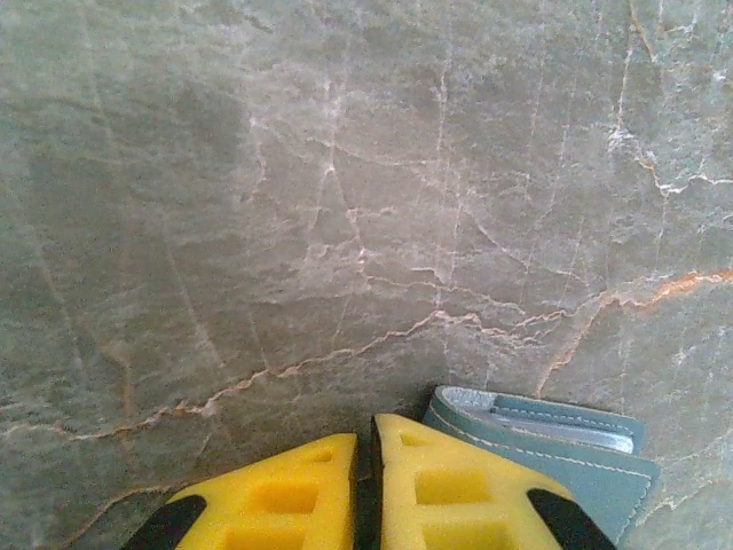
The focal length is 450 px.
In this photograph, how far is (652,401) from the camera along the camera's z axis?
0.460 ft

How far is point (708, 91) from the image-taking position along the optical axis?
0.118 m

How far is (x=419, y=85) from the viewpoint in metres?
0.083

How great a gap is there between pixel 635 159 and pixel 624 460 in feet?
0.239

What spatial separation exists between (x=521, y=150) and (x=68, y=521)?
109mm

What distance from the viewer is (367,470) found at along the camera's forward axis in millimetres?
98

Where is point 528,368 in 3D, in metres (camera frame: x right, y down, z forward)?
(0.042, 0.023, 0.113)

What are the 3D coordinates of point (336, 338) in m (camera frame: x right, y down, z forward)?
(-0.005, 0.012, 0.088)

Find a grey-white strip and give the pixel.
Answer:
[584,433]

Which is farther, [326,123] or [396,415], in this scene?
[396,415]

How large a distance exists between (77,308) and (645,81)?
0.423 ft

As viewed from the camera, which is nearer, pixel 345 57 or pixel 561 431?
pixel 345 57

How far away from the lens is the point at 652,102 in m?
0.110

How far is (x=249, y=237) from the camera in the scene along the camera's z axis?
3.00 inches

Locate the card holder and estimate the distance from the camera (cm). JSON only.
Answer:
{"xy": [590, 472], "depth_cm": 10.1}

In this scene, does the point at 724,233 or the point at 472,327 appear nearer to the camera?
the point at 472,327

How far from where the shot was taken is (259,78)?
71mm

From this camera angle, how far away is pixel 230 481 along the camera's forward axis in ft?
0.227
